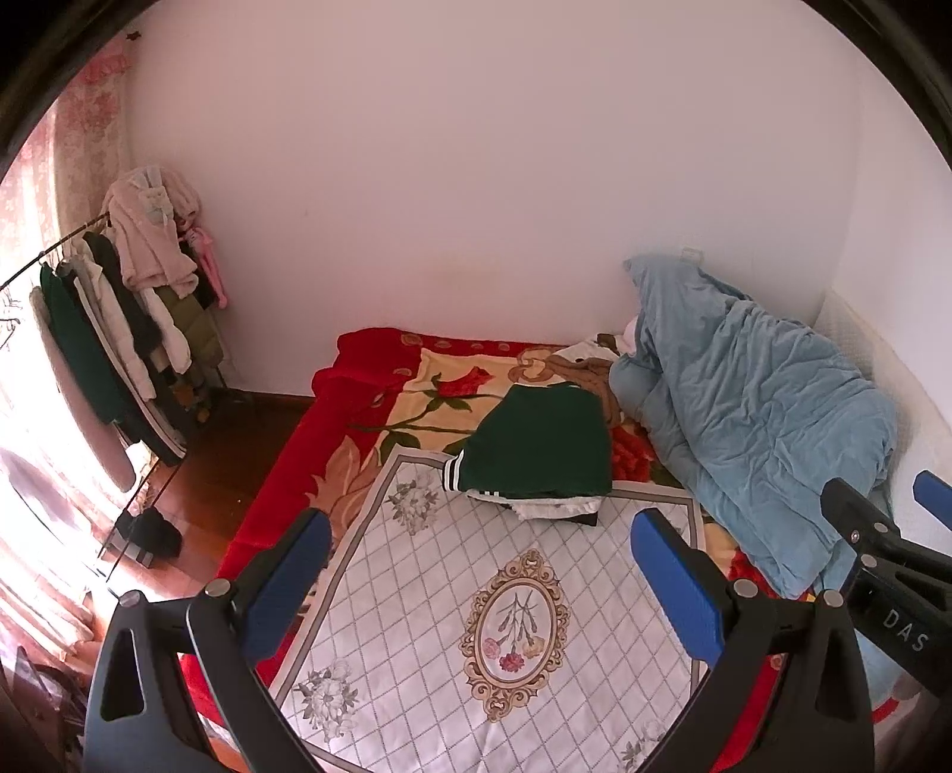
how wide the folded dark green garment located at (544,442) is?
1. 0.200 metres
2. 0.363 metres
2

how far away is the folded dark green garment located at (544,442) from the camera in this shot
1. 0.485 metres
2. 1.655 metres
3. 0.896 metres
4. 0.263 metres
3

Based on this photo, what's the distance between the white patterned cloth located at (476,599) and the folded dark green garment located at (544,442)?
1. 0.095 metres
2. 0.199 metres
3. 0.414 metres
3

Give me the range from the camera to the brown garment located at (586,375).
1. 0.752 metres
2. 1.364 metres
2

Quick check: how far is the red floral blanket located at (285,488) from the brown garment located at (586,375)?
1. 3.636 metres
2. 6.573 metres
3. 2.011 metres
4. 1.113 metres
4

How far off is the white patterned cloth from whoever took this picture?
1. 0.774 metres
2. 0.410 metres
1

